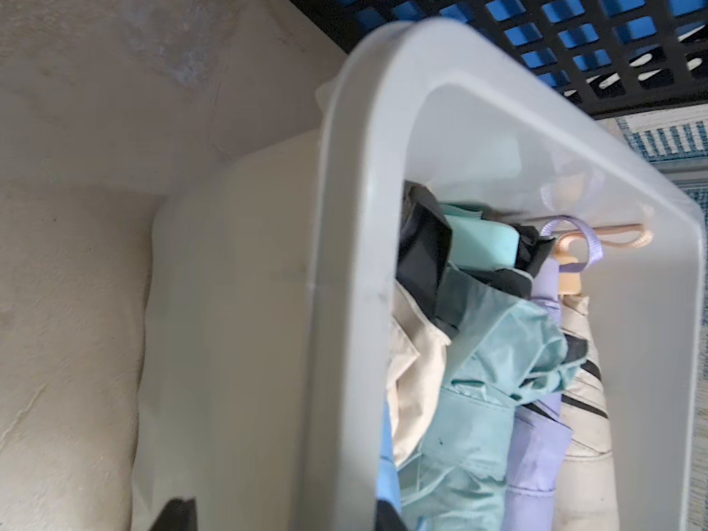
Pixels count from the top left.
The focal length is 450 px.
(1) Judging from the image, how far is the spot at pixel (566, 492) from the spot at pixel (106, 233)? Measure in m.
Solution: 0.270 meters.
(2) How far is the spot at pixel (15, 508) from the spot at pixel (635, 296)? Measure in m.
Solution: 0.333 meters.
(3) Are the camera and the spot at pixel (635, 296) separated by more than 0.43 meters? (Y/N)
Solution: N.
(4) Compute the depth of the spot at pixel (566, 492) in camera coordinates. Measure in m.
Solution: 0.271 meters.
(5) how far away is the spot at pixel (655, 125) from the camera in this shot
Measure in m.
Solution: 0.719 meters.
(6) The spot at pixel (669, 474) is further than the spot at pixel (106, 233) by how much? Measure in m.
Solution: 0.110 meters.
